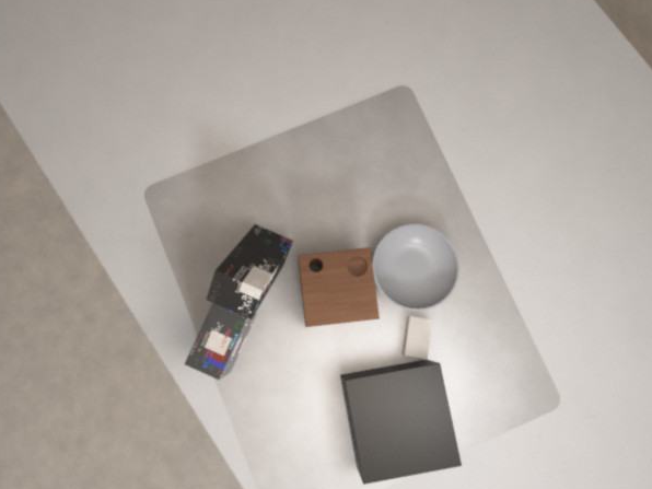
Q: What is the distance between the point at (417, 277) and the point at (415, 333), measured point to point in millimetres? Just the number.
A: 82
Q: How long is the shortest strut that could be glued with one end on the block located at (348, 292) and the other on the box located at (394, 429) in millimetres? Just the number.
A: 68
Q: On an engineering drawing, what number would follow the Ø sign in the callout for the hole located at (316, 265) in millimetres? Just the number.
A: 19
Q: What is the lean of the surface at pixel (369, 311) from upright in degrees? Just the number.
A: 90
